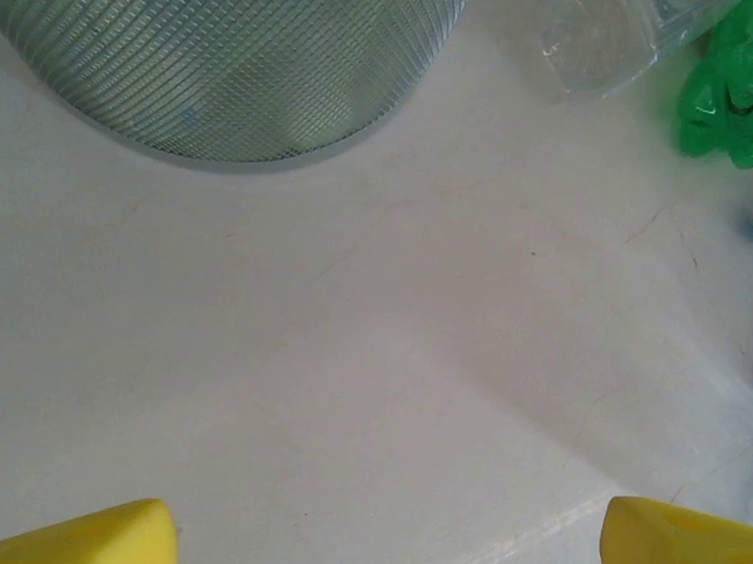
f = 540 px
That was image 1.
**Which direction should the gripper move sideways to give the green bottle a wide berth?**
left

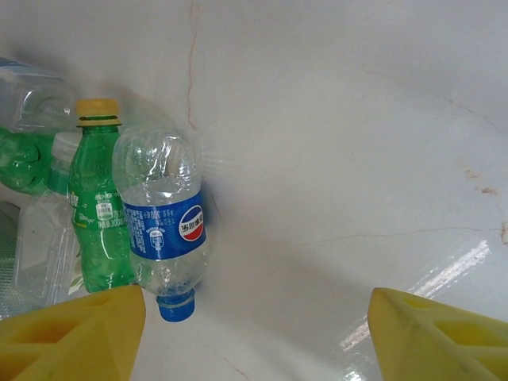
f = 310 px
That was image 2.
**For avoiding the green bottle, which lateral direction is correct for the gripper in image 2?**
right

